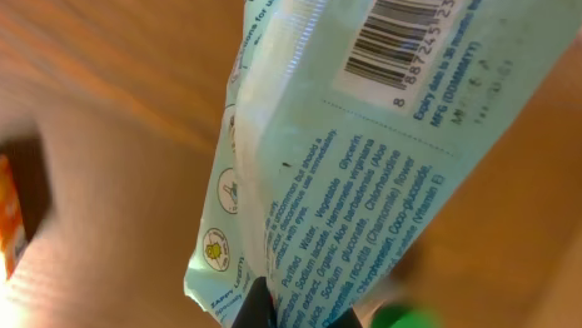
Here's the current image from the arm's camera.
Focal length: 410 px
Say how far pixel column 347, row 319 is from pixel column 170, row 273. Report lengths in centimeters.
32.0 cm.
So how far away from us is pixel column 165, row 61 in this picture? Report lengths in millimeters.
321 mm.
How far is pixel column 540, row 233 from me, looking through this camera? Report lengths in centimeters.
55.5 cm.
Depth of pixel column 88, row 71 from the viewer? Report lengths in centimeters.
30.1 cm.
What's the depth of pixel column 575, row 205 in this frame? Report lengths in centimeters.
57.2 cm.
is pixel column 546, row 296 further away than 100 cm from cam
Nope.
